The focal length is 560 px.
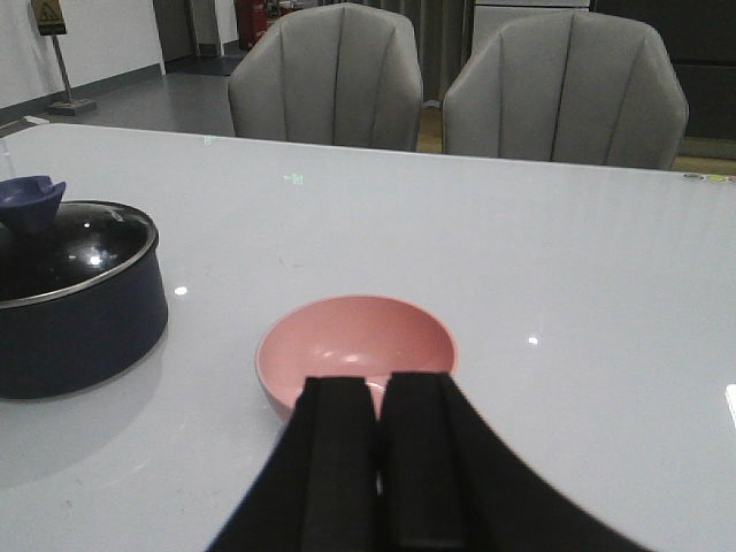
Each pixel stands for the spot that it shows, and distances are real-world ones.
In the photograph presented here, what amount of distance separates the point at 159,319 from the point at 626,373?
0.381 meters

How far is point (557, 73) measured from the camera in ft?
4.099

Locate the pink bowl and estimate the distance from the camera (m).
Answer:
[357, 350], 0.436 m

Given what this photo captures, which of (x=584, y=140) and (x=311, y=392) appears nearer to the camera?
(x=311, y=392)

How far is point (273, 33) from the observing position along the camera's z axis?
140.0cm

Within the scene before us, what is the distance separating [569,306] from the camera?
52.8 centimetres

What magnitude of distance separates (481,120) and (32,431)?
3.515ft

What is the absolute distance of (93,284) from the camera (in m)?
0.402

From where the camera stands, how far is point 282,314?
1.710 ft

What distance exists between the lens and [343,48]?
4.600 ft

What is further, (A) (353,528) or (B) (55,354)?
(B) (55,354)

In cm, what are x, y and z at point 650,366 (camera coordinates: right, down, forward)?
(22.7, 8.2, 45.3)

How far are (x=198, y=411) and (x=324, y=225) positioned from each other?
12.53 inches

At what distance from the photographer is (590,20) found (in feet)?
4.018

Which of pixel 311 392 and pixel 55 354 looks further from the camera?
pixel 55 354

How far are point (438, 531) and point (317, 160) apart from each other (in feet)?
2.762

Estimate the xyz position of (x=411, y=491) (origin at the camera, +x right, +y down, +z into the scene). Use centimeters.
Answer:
(0.7, 3.4, 8.4)

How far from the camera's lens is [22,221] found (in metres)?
0.423
